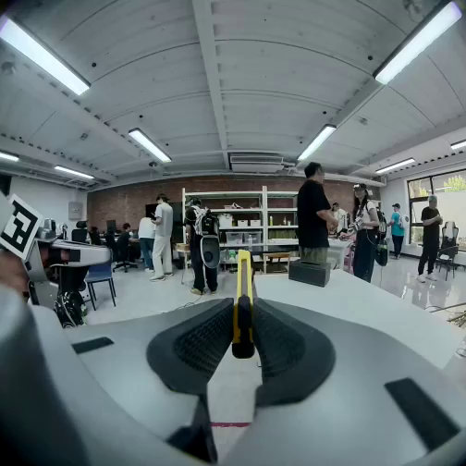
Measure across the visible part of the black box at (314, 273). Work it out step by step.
Actual size: about 19.7 cm
Edge pixels: (289, 271), (329, 275)
Size in pixels = sqrt((329 - 289)^2 + (275 - 271)^2) = 40 px
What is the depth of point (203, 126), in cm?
202.6
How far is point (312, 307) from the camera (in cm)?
45.1
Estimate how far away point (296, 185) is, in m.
3.831
